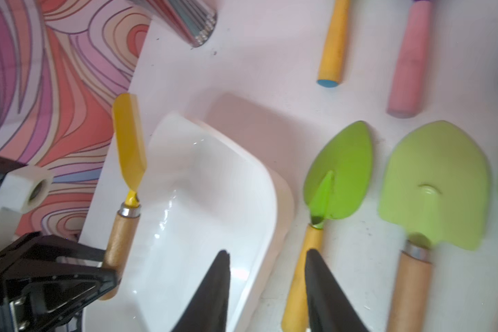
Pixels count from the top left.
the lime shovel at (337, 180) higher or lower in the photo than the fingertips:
Higher
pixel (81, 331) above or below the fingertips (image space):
Below
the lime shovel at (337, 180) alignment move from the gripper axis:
Right by 7.0 cm, then down by 5.4 cm
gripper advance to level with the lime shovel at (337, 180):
12.2 cm
